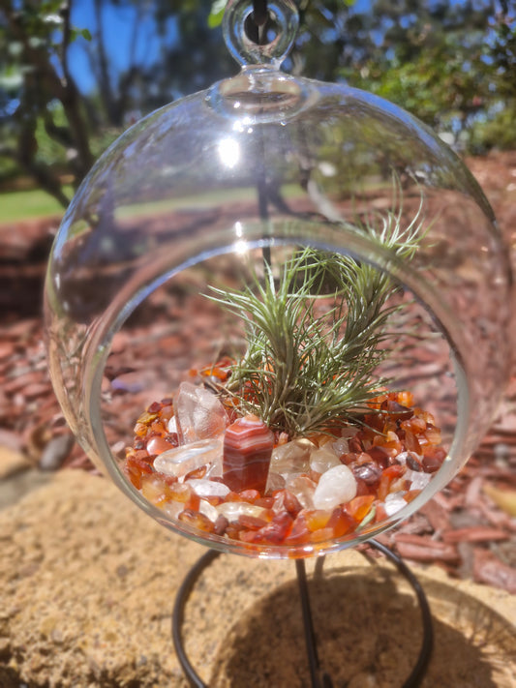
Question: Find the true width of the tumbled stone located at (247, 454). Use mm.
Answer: Probably around 14mm.

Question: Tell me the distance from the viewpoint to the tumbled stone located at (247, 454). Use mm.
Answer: The depth is 266mm.

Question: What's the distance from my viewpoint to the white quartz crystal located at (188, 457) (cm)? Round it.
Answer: Roughly 28cm.

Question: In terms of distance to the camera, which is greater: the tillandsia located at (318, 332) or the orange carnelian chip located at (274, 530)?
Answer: The tillandsia is deeper.

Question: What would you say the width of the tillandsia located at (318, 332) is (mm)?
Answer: Probably around 67mm.

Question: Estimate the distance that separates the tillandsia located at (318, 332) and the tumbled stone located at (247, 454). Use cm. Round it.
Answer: They're about 6cm apart.

